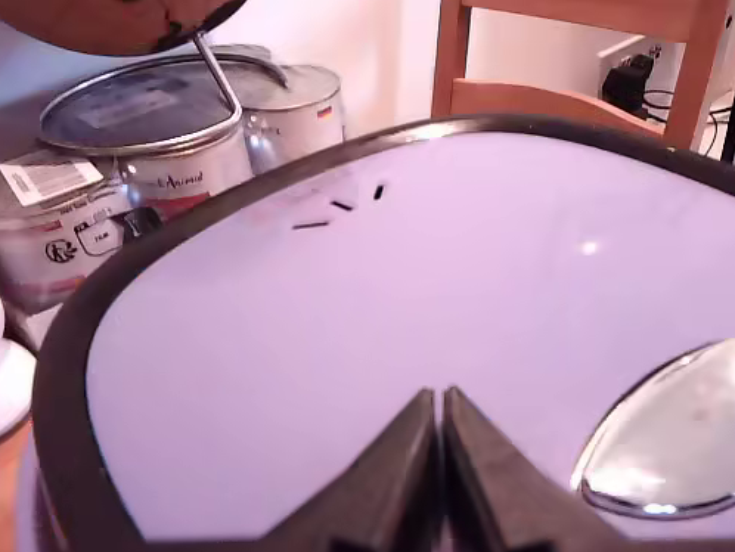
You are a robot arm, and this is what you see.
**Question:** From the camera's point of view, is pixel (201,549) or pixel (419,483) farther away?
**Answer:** Pixel (419,483).

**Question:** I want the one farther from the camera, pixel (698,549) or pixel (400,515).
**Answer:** Pixel (400,515).

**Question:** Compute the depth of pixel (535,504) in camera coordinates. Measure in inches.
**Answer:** About 3.4 inches.

